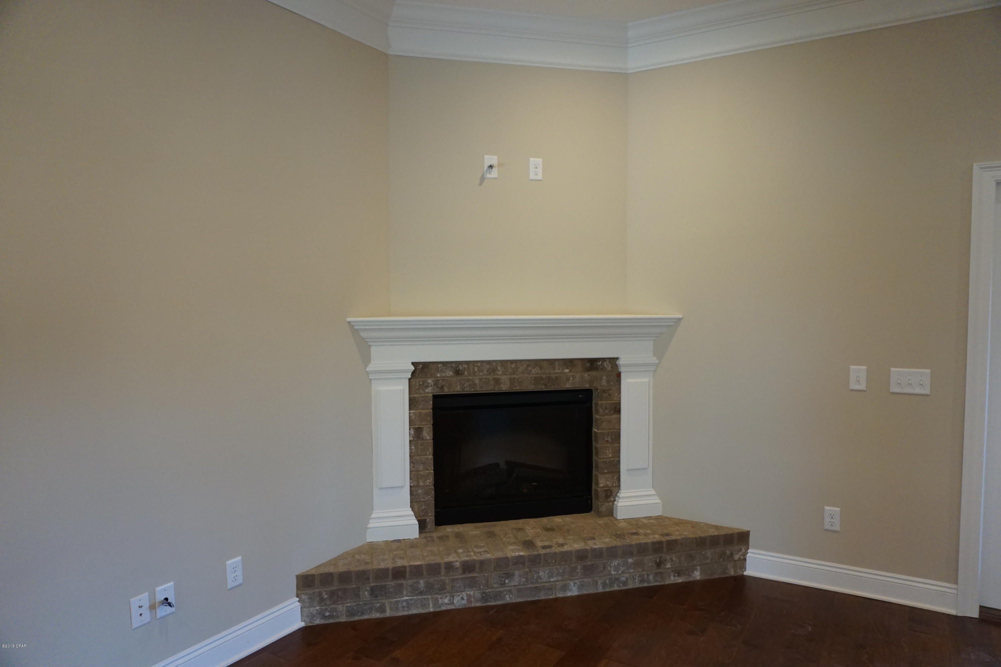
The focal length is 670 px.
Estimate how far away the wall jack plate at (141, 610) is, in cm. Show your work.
Opposite edges: (147, 592), (133, 628)
Real span ≈ 13.6 cm
Apparent span = √((147 − 133)² + (628 − 592)²) = 39 px
Distance from the camera = focal length × real span ÷ apparent span = 670 × 13.6 ÷ 39 = 233.6 cm
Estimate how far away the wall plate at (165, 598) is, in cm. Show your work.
Opposite edges: (164, 584), (165, 615)
Real span ≈ 11.8 cm
Apparent span = √((165 − 164)² + (615 − 584)²) = 31 px
Distance from the camera = focal length × real span ÷ apparent span = 670 × 11.8 ÷ 31 = 255.0 cm
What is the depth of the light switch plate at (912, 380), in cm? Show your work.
Opposite edges: (889, 380), (930, 382)
Real span ≈ 19.3 cm
Apparent span = √((930 − 889)² + (382 − 380)²) = 41 px
Distance from the camera = focal length × real span ÷ apparent span = 670 × 19.3 ÷ 41 = 315.4 cm
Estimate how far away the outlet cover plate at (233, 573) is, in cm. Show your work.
Opposite edges: (233, 558), (235, 586)
Real span ≈ 11.8 cm
Apparent span = √((235 − 233)² + (586 − 558)²) = 28 px
Distance from the camera = focal length × real span ÷ apparent span = 670 × 11.8 ÷ 28 = 282.4 cm
